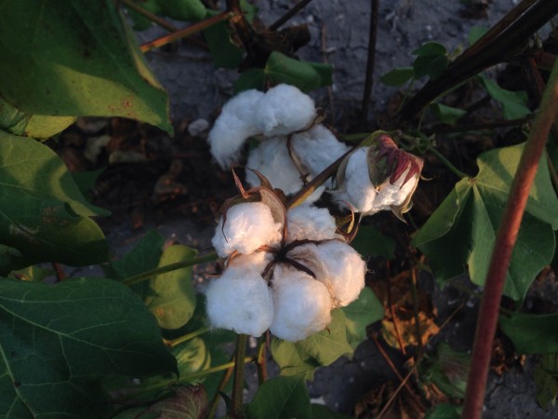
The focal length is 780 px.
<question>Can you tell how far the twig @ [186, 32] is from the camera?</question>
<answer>The camera is 48.6 cm from the twig @ [186, 32].</answer>
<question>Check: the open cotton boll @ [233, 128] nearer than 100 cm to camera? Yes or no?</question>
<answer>Yes.</answer>
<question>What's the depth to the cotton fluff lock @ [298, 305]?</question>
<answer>39.1 cm or so.</answer>
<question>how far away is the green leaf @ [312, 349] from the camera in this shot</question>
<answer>It's about 45.0 cm away.</answer>
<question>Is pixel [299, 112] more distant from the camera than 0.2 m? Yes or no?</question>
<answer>Yes.</answer>
